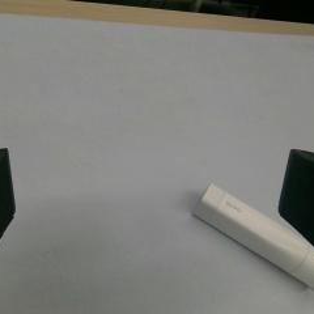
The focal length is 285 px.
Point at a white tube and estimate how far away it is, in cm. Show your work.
Pixel: (263, 234)
Opposite edges: (256, 253), (276, 221)
Size in pixels = √((276 − 256)² + (253 − 221)²) = 38 px
Physical size ≈ 2.5 cm
Depth = focal length × physical size ÷ size in pixels = 285 × 2.5 ÷ 38 = 18.8 cm
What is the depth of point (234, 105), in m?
0.30
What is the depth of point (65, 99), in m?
0.26
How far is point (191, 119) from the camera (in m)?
0.27
